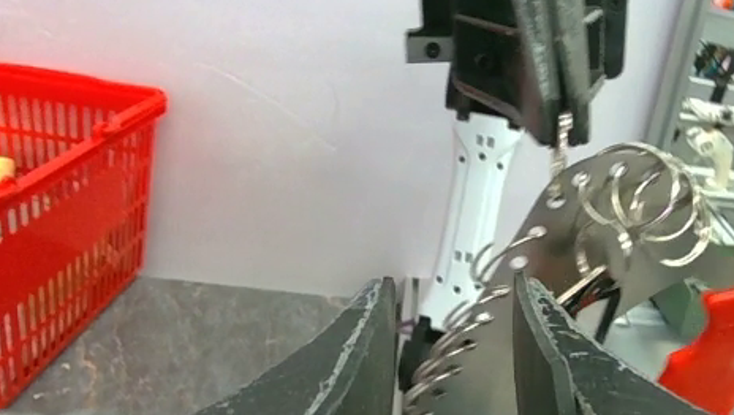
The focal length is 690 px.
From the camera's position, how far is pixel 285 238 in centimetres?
94.3

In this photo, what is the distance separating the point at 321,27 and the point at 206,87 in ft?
0.538

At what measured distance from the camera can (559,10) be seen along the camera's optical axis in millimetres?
176

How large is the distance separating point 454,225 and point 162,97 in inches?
16.60

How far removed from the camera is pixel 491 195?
1.940 ft

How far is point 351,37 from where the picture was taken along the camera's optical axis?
0.824 m

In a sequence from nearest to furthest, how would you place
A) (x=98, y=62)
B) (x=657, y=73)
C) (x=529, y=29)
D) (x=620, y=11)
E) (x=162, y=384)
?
(x=529, y=29), (x=620, y=11), (x=162, y=384), (x=657, y=73), (x=98, y=62)

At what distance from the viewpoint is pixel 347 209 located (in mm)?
917

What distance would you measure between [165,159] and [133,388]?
0.305 meters

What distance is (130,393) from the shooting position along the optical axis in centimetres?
73.4

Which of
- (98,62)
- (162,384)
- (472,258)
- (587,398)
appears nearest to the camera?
(587,398)

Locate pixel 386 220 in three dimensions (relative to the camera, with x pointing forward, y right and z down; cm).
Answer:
(91.9, 2.9, 1.8)

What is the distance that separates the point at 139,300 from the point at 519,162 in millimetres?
504

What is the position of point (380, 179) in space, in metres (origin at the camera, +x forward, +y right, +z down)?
(0.895, 0.020, -0.036)

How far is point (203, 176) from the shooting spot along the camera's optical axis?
920 millimetres

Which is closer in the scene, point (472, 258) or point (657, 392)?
point (657, 392)

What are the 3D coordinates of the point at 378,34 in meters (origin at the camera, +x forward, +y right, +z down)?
(0.819, 0.017, -0.206)

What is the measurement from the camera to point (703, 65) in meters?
0.919

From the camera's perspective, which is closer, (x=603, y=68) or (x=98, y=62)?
(x=603, y=68)

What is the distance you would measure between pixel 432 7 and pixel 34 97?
768mm

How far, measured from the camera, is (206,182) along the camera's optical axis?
92.2cm

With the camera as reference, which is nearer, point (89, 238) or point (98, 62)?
point (89, 238)

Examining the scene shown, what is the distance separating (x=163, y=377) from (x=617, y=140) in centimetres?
60.3
